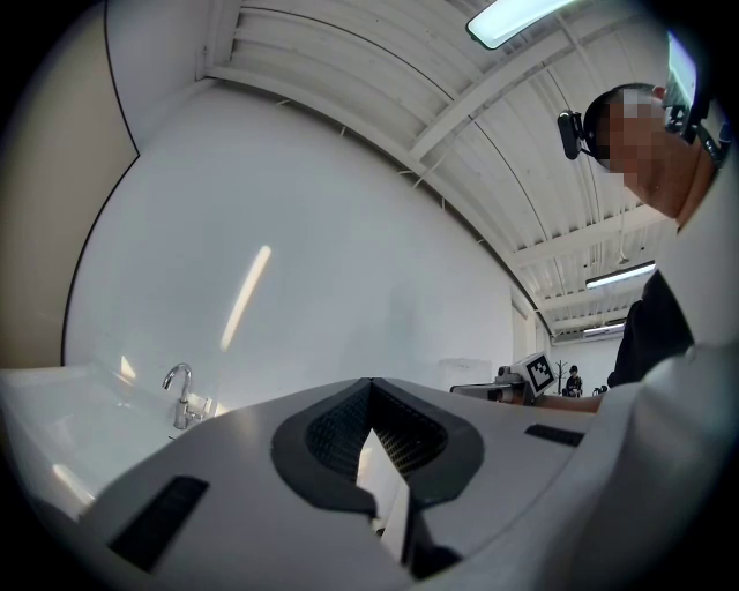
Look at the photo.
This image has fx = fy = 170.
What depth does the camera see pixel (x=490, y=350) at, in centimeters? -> 148.0
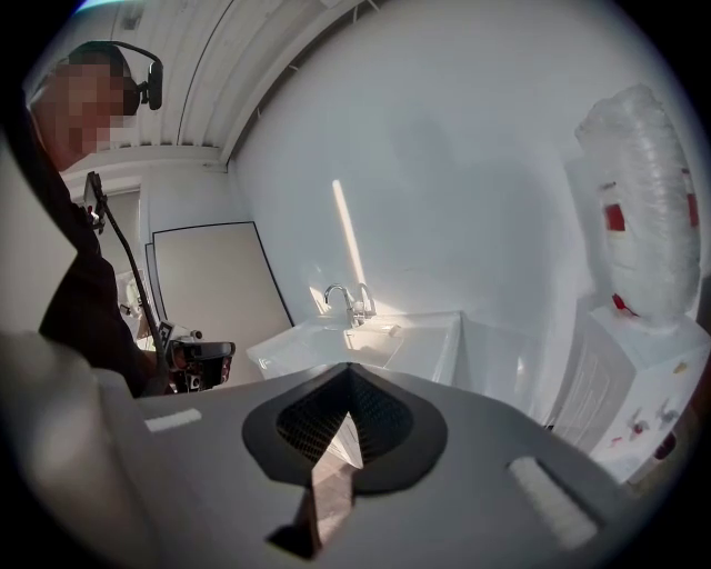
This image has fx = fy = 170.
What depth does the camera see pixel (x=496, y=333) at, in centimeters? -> 53.7
